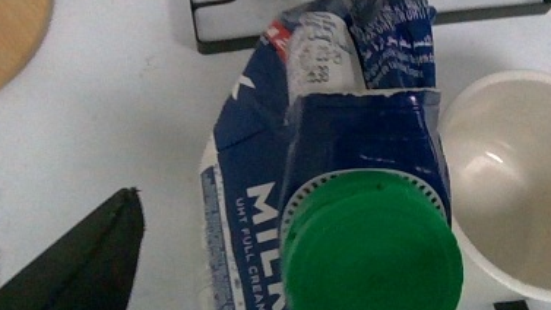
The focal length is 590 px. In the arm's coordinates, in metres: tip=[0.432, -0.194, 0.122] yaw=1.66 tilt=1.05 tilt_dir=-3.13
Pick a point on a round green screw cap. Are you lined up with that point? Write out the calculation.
Round green screw cap: at (370, 256)
Going straight down, the gripper lands at: (358, 194)
Error right in the picture: about 0.001 m
Error up in the picture: about -0.011 m
Picture right, in the arm's axes = (cos(yaw), sin(yaw)) = (cos(1.66), sin(1.66)) = (-0.089, 0.996)
Picture up, in the arm's axes = (-sin(yaw), cos(yaw)) = (-0.996, -0.089)
Move = error right * picture right + error up * picture up = 0.001 * (-0.089, 0.996) + (-0.011) * (-0.996, -0.089) = (0.011, 0.002) m
New position = tip + move = (0.432, -0.194) + (0.011, 0.002) = (0.443, -0.192) m
Length of the move = sqrt(0.011^2 + 0.002^2) = 0.011 m
Lined up (within 0.02 m)? 0.011 < 0.02, so yes
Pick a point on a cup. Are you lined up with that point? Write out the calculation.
Cup: at (535, 151)
Going straight down, the gripper lands at: (358, 194)
Error right in the picture: about 0.133 m
Error up in the picture: about 0.081 m
Picture right, in the arm's axes = (cos(yaw), sin(yaw)) = (cos(1.66), sin(1.66)) = (-0.089, 0.996)
Picture up, in the arm's axes = (-sin(yaw), cos(yaw)) = (-0.996, -0.089)
Move = error right * picture right + error up * picture up = 0.133 * (-0.089, 0.996) + 0.081 * (-0.996, -0.089) = (-0.093, 0.125) m
New position = tip + move = (0.432, -0.194) + (-0.093, 0.125) = (0.339, -0.069) m
Length of the move = sqrt((-0.093)^2 + 0.125^2) = 0.156 m
Lined up (within 0.02 m)? 0.156 >= 0.02, so no
